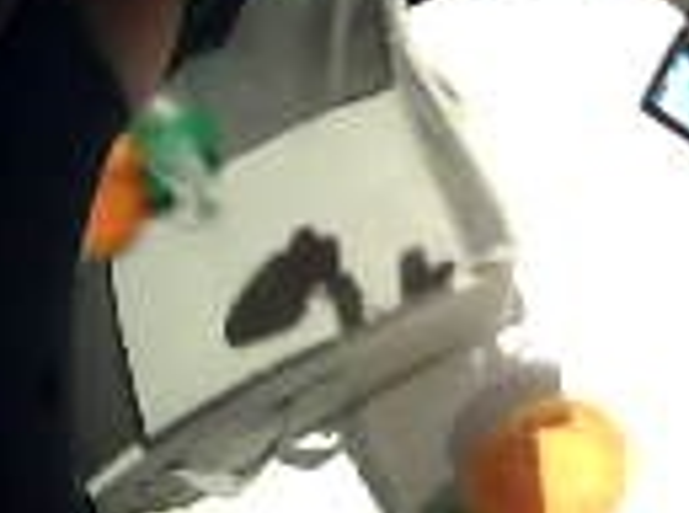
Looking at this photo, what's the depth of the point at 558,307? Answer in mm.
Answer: Close to 273mm.
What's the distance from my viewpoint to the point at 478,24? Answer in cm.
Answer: I'd estimate 37.0cm.
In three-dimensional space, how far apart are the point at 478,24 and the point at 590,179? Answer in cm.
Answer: Roughly 19.2cm in a straight line.
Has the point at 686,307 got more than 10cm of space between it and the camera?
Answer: Yep.
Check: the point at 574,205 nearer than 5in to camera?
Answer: Nope.
